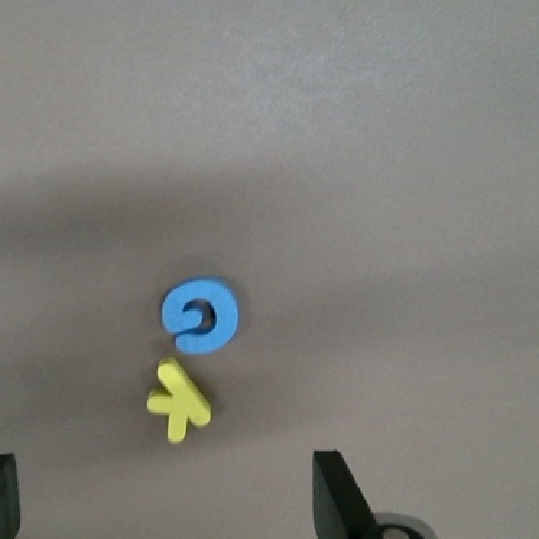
Prompt: How far does the hand have to reach forward to get level with the yellow letter @ <178, 400>?
Response: 3.0 inches.

Prompt: So if I just push forward from here, do I pass within 0.77 inches of the yellow letter @ <178, 400>?
Response: Yes.

